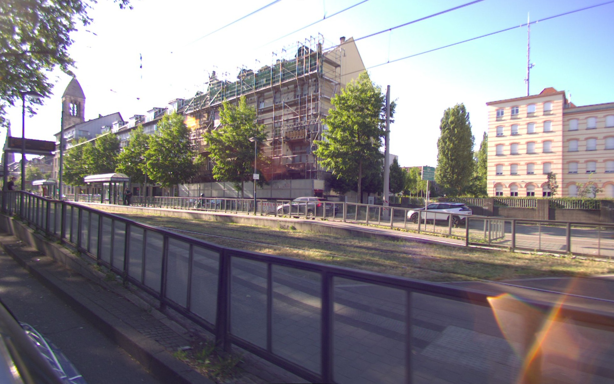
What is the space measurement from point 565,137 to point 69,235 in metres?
77.1

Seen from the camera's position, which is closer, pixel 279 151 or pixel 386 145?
pixel 386 145

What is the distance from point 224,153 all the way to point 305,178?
9.18 metres

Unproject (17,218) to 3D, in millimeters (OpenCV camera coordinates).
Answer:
(-9455, 888, 10600)

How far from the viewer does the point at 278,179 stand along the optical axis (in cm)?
3892

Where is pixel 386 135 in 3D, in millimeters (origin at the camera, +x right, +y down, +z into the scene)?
(6557, -4205, 24845)

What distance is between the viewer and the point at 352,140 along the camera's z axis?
26131 millimetres

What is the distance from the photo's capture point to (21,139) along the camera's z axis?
11.4 metres

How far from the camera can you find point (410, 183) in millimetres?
47250

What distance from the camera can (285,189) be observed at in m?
35.2

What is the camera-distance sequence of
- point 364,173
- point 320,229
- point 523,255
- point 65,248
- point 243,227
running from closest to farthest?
point 65,248 < point 523,255 < point 320,229 < point 243,227 < point 364,173

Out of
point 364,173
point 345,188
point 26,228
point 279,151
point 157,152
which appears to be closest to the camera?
point 26,228

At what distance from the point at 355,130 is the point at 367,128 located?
979 mm

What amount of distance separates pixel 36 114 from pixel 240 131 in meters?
18.5

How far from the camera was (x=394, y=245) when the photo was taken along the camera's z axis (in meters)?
9.75

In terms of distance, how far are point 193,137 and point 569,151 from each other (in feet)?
224

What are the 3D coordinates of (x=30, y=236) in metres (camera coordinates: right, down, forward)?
(-7.26, 1.18, 8.52)

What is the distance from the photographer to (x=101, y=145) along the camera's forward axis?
63931mm

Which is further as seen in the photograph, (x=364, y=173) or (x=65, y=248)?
(x=364, y=173)

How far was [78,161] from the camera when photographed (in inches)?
2888

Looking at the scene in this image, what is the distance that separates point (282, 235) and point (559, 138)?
229 feet

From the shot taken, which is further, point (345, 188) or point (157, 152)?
point (157, 152)

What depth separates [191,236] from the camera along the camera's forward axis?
10.8 metres
